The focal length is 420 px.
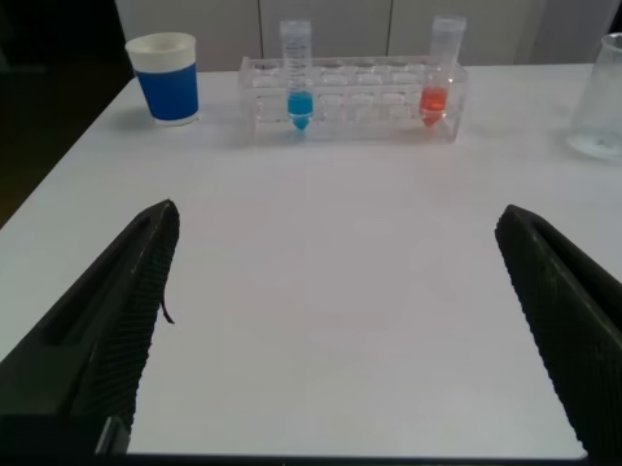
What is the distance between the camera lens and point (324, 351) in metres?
0.266

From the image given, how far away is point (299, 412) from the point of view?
0.773 ft

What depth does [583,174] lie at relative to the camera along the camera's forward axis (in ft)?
1.380

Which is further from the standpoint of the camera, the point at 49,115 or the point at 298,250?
the point at 49,115

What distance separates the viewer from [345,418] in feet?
0.764

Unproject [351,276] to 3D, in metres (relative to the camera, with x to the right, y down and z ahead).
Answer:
(0.030, 0.032, 0.315)

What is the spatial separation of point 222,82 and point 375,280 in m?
0.432

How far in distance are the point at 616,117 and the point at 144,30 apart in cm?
111.5

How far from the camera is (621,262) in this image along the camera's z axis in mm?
326

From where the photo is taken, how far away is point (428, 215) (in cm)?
37.0

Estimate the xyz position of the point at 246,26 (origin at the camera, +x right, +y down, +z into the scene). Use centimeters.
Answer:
(-19.3, -62.2, 124.7)

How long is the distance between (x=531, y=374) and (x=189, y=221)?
28.0 cm

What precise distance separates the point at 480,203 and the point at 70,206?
0.378m

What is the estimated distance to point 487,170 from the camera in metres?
0.426

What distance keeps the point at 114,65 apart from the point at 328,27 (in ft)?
7.356

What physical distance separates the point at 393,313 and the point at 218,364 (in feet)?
0.395

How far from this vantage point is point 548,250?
0.099m

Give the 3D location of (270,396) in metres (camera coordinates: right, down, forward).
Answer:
(-0.024, 0.095, 0.243)

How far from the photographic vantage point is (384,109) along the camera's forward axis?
17.90 inches

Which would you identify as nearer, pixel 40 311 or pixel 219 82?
pixel 40 311

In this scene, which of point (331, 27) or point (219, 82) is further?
point (331, 27)

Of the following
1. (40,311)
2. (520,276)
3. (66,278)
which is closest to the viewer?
(520,276)

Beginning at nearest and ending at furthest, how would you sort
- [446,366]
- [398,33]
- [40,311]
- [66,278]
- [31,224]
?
[446,366] < [40,311] < [66,278] < [31,224] < [398,33]
